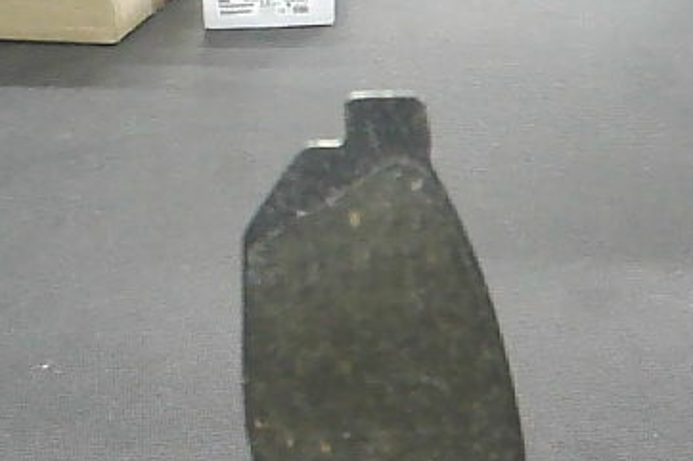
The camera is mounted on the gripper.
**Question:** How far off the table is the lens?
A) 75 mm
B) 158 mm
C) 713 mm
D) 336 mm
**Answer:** D

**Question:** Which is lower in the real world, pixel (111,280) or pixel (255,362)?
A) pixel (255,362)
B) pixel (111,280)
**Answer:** B

